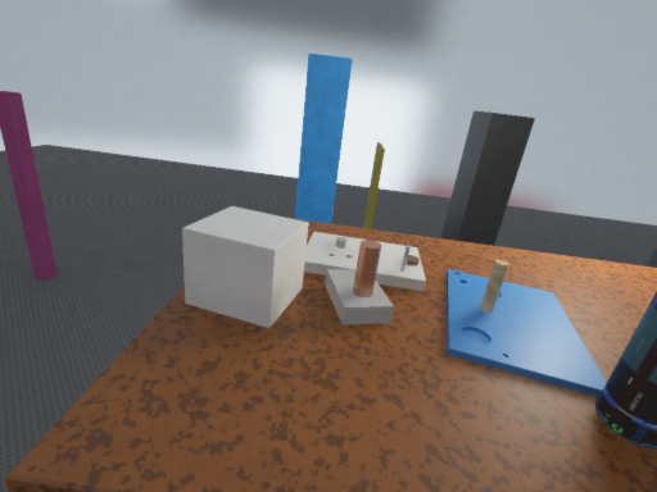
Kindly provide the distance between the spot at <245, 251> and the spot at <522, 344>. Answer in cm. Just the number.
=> 32.6
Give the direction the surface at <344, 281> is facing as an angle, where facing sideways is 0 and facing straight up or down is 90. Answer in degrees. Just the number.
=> 90
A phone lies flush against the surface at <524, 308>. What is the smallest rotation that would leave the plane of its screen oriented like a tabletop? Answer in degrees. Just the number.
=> 0
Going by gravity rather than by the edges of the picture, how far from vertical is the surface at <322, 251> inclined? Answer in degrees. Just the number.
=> 90
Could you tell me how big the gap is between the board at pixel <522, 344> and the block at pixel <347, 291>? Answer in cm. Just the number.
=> 6.6
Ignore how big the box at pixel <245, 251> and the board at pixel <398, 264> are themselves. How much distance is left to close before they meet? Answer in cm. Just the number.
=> 4.6
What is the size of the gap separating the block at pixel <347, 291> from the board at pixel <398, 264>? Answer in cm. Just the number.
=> 0.7
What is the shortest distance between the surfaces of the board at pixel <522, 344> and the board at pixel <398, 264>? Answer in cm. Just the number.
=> 3.2
